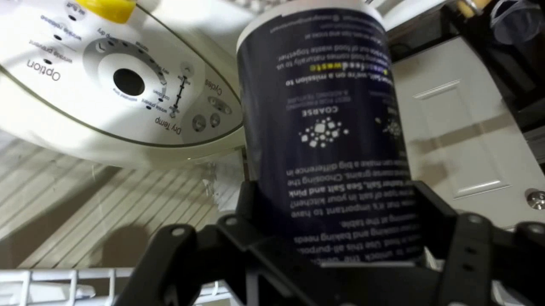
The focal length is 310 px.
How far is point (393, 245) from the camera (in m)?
0.124
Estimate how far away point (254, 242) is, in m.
0.098
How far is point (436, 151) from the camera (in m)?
1.351
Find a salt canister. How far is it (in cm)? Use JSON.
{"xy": [323, 106], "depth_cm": 13.2}
